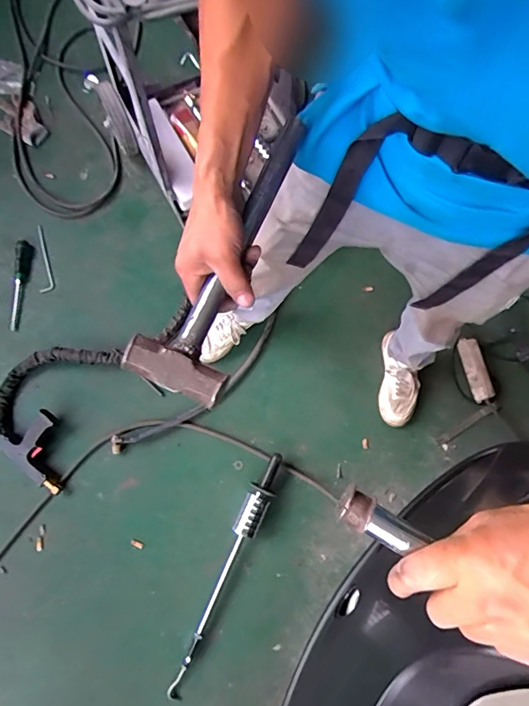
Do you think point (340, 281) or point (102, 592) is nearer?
point (102, 592)

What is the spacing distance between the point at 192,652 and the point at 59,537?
0.454m

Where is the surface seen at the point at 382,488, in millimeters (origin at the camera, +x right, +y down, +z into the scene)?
(327, 375, 1213)

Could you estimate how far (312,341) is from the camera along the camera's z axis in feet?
4.295

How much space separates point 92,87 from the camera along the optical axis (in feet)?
4.703

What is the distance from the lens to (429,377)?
4.219 ft

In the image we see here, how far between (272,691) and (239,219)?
46.33 inches

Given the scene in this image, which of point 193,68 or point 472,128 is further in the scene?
point 193,68

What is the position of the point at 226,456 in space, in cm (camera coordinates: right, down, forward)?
(-10.6, 28.5, 120.6)

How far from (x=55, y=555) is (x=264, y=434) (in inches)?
24.94

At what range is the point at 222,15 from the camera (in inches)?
15.10

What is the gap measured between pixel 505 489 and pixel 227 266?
0.497 meters

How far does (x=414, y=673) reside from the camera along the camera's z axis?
0.487 m

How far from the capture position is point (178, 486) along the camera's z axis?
1190mm

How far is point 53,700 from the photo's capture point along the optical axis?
108.4 cm

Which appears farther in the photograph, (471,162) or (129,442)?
(129,442)

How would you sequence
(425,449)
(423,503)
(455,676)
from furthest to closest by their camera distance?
1. (425,449)
2. (423,503)
3. (455,676)

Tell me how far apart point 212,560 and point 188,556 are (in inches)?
2.59

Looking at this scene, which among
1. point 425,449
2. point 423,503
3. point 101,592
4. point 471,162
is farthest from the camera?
point 425,449

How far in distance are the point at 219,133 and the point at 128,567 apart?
1.095 metres

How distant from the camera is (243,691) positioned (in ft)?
3.586

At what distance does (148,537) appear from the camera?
1.160 metres

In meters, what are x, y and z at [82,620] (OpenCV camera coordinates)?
(-0.457, 0.672, 1.101)
